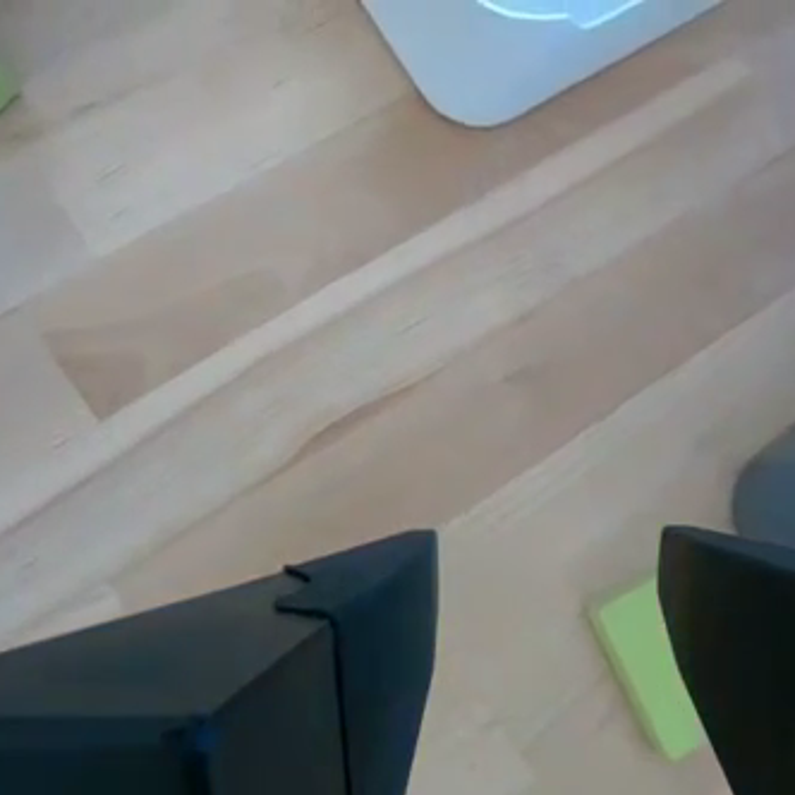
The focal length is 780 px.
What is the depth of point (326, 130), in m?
0.28
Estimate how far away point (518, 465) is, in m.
0.28
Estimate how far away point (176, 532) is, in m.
0.26
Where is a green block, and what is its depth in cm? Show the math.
Pixel: (650, 676)
Edges: (620, 593), (673, 760)
Span in the image = sqrt((673 - 620)**2 + (760 - 593)**2) = 175 px
Actual span ~ 6.1 cm
Depth = focal length * actual span / span in the image = 780 * 6.1 / 175 = 27.2 cm
